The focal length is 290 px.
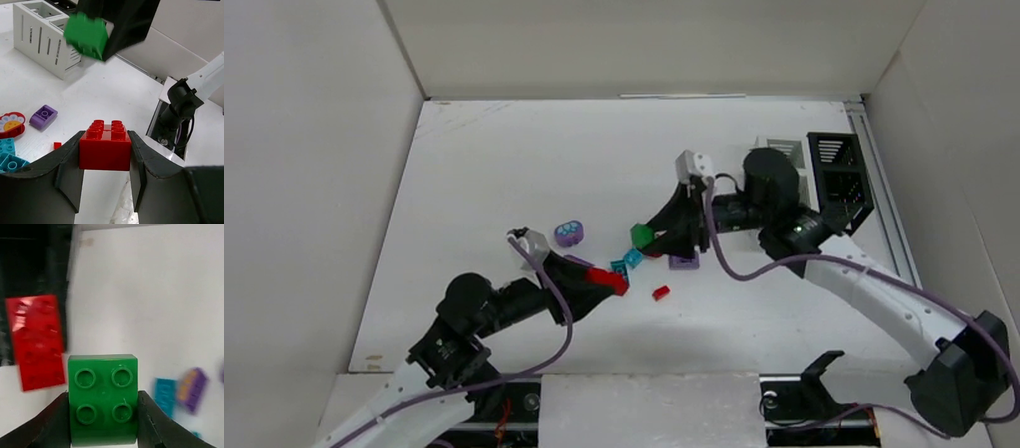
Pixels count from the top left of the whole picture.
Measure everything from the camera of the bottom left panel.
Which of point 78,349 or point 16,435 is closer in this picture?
point 16,435

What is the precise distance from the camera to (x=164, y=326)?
0.50 meters

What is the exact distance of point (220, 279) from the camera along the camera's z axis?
0.55 m

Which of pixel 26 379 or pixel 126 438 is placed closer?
pixel 126 438

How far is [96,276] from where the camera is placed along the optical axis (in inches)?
23.76

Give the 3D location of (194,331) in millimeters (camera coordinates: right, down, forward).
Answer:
(139, -6, 486)

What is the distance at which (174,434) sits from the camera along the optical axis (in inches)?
3.40

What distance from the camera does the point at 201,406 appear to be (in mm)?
405

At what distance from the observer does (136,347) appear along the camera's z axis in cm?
48.4

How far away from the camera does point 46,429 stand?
93 mm

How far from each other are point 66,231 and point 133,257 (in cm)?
43.3

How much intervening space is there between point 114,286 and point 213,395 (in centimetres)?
28.6

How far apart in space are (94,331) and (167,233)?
0.30m

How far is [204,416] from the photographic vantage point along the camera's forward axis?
39.6 centimetres

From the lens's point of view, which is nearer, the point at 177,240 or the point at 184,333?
the point at 184,333

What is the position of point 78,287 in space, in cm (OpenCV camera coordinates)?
(-6.7, -9.6, 59.2)

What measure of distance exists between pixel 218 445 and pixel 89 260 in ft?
1.48
